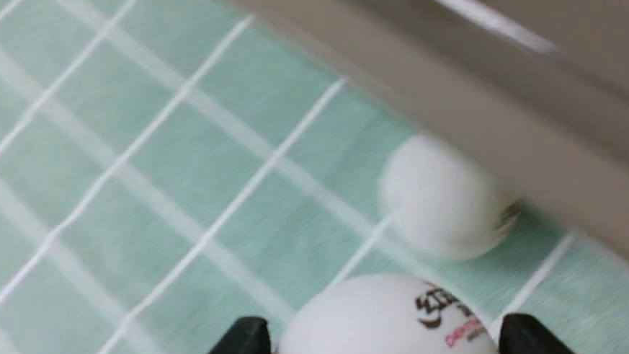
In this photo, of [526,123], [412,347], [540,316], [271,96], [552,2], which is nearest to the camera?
[412,347]

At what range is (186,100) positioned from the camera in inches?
9.92

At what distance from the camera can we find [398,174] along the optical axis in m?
0.182

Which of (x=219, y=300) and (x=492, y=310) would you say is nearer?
(x=492, y=310)

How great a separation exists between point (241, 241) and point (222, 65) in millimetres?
70

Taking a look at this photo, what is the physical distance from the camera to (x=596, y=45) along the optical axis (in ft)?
0.680

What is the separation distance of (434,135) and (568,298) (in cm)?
9.5

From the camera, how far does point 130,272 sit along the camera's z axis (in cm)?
23.6

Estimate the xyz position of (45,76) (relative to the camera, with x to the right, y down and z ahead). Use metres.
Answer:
(-0.109, -0.041, 0.276)

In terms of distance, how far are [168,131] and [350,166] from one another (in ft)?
0.240

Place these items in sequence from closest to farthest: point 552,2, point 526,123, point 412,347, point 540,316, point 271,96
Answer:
point 412,347
point 526,123
point 540,316
point 552,2
point 271,96

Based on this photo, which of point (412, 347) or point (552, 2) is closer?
point (412, 347)

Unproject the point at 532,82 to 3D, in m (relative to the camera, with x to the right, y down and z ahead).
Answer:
(0.071, -0.031, 0.210)

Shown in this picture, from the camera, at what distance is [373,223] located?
8.43 inches

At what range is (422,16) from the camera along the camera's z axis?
230 millimetres

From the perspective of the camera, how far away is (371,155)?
222mm

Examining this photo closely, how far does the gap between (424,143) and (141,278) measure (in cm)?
11.4

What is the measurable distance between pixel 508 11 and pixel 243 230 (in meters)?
0.118

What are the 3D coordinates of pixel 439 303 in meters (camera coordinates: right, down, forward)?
(0.019, 0.019, 0.096)

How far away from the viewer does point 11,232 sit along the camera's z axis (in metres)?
0.256

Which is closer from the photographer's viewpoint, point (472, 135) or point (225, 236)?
point (472, 135)

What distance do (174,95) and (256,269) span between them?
0.078m

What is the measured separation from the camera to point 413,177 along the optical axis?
0.178 metres
